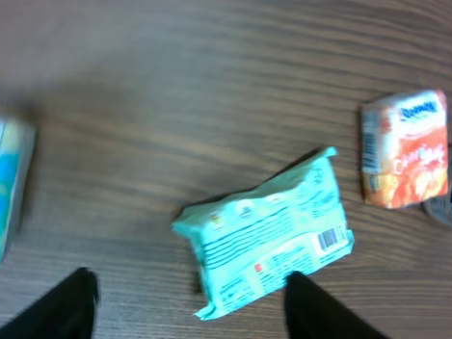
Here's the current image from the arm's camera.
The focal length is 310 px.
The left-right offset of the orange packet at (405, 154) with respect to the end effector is 5.4 inches right.
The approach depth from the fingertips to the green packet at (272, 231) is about 3.4 inches.
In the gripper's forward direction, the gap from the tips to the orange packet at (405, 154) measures 4.8 inches.
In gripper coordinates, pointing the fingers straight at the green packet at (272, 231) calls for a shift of 1.8 inches right and 1.6 inches down.
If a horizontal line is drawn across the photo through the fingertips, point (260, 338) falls below it.
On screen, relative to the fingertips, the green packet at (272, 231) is higher.
